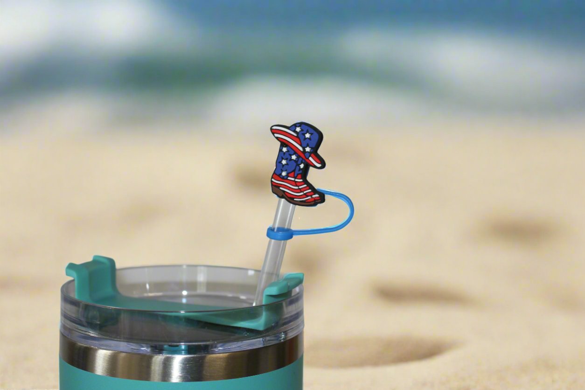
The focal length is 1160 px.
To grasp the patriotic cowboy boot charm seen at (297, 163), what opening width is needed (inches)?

I'd say 0.8 inches.

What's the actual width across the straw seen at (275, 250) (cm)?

Roughly 0.7 centimeters.

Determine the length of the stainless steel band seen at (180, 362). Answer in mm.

Roughly 93 millimeters at its longest.

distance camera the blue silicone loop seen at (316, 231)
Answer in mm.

Roughly 490 millimeters from the viewpoint.

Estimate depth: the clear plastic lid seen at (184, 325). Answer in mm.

It's about 455 millimeters away.

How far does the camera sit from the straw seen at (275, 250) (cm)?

Roughly 48.8 centimeters.

